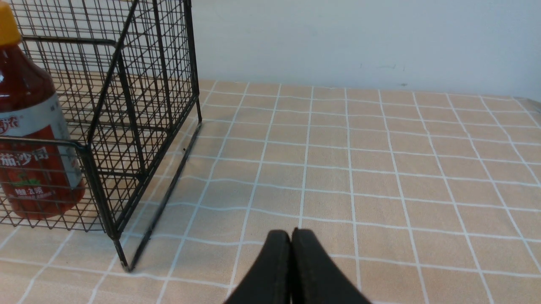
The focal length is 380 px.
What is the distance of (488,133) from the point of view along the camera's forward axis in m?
0.491

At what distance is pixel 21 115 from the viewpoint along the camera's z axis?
10.46 inches

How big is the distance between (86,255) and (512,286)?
0.351 m

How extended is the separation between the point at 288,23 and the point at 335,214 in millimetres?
314

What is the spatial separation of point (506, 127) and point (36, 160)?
52.7 centimetres

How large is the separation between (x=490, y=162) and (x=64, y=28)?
23.87 inches

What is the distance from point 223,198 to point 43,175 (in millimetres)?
155

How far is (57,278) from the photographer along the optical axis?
30.2 cm

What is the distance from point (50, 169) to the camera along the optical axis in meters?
0.298

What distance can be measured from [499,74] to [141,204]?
528 mm

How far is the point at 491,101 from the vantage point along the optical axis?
565 mm

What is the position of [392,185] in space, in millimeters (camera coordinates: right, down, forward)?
(120, 28, 405)

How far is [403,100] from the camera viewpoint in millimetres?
560

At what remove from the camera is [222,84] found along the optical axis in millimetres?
591

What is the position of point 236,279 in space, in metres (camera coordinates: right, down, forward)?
(-0.033, 0.096, 0.307)

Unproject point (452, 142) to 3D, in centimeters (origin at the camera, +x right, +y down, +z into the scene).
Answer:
(21.3, -2.0, 47.2)

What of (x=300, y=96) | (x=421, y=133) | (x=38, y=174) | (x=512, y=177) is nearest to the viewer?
(x=38, y=174)

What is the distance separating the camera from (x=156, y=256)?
32.4 centimetres

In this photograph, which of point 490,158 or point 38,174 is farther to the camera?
point 490,158

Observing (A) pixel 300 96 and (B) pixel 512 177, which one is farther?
(A) pixel 300 96

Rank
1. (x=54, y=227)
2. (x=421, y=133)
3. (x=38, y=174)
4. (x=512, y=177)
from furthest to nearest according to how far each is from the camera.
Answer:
(x=421, y=133) → (x=512, y=177) → (x=54, y=227) → (x=38, y=174)

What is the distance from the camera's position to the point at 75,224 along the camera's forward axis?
0.354 meters
